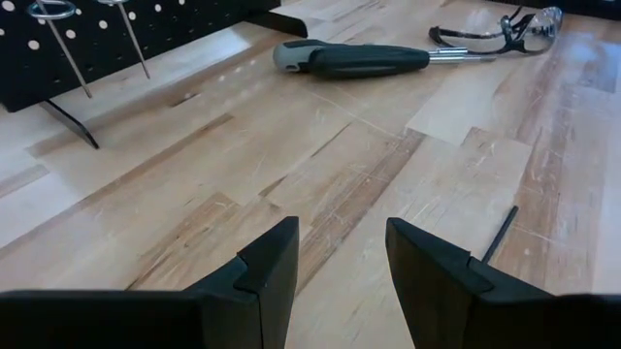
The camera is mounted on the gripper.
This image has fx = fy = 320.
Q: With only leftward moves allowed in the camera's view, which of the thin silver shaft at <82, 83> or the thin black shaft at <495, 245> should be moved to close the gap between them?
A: The thin black shaft
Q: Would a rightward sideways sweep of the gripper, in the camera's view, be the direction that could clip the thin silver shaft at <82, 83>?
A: No
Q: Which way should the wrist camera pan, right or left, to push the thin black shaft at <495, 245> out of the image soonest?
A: Left
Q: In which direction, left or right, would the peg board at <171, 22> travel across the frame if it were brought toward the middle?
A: Right
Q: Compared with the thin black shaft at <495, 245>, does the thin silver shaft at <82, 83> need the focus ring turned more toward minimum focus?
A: No
